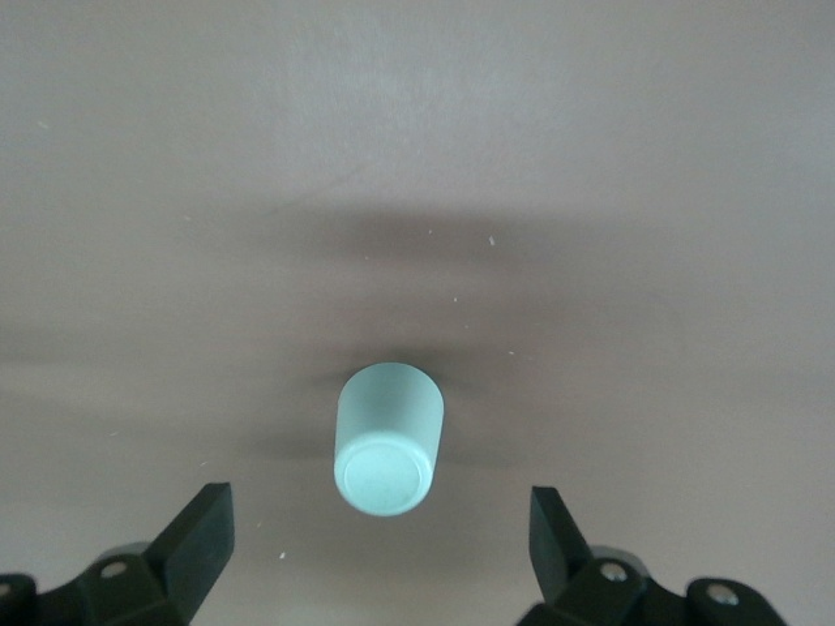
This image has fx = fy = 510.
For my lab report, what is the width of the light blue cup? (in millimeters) 63
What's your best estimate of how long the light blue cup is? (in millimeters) 100
